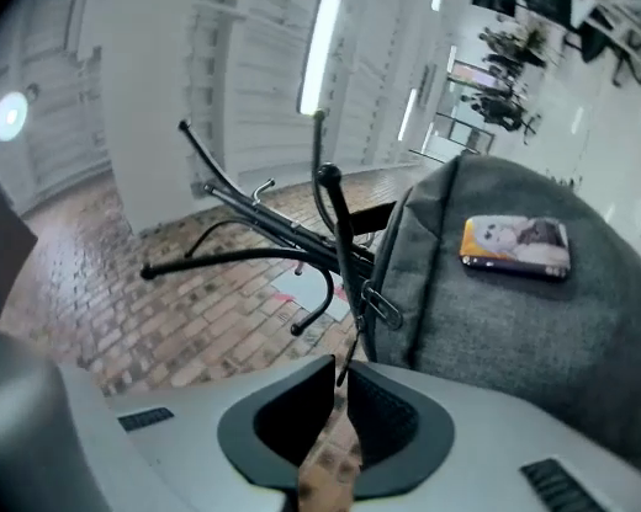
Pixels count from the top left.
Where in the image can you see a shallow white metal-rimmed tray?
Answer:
No shallow white metal-rimmed tray in view, so I can't say.
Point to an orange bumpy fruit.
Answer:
There isn't an orange bumpy fruit in this view.
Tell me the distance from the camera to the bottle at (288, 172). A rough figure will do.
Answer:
I don't see the bottle anywhere in the frame.
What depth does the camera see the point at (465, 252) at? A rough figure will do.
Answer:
Somewhere near 4 inches.
